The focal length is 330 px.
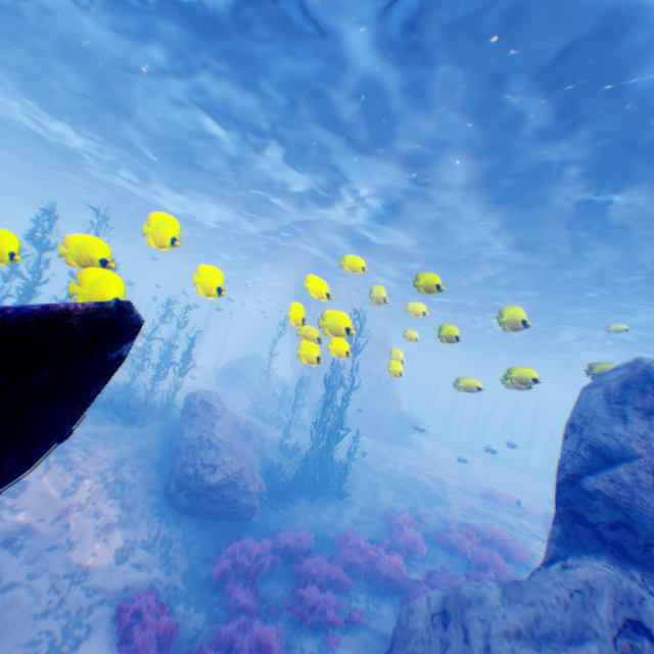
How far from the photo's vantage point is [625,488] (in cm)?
541

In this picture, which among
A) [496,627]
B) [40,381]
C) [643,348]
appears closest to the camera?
[40,381]

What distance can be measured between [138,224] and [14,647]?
34.3m

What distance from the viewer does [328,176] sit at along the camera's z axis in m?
14.9

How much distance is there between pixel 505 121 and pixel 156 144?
1603 cm

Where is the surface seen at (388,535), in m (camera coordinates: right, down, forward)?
(2.49, 8.43, 13.20)

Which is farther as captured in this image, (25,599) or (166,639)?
(166,639)

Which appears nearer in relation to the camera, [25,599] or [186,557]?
[25,599]

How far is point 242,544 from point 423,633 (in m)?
6.19

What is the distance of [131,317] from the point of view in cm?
168

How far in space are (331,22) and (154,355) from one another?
121ft

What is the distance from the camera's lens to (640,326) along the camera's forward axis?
20.2m

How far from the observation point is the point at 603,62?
7371 mm

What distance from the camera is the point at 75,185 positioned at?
27062mm

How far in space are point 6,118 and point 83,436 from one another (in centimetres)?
2072

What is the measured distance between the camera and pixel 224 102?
12.3 m

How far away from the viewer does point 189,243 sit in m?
34.1

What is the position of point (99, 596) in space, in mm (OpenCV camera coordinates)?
(-4930, 5838, 7090)

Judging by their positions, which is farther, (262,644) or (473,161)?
(473,161)

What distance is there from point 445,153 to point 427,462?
71.8ft

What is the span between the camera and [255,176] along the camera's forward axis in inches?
661

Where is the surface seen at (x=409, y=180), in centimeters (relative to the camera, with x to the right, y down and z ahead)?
(337, -601, 1341)

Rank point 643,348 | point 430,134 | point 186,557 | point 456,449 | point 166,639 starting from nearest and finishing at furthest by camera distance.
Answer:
point 166,639 → point 186,557 → point 430,134 → point 643,348 → point 456,449
